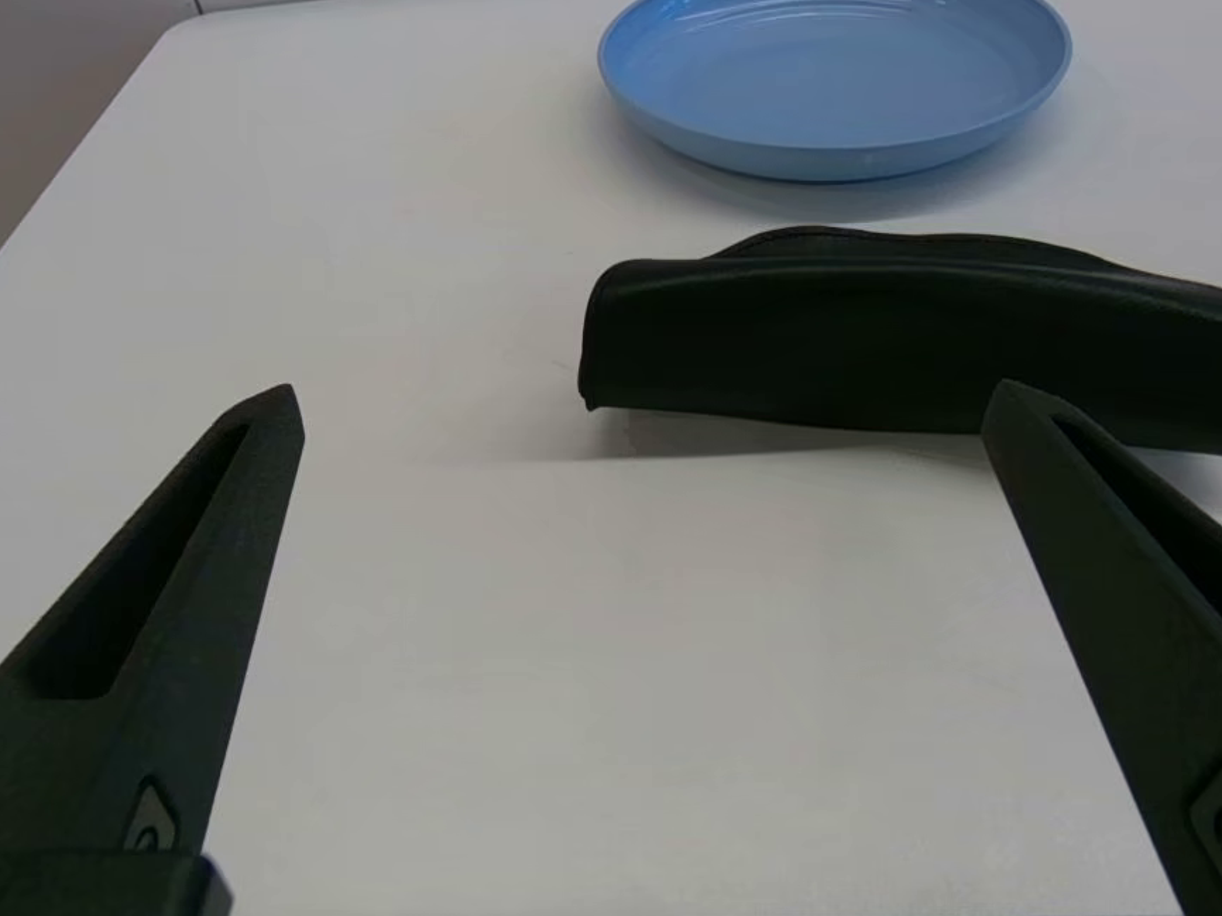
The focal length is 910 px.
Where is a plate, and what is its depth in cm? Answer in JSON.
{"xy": [834, 64], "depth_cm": 42.8}
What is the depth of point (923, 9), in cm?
44.5
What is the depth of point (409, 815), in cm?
20.7
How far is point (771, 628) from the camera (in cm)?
23.1
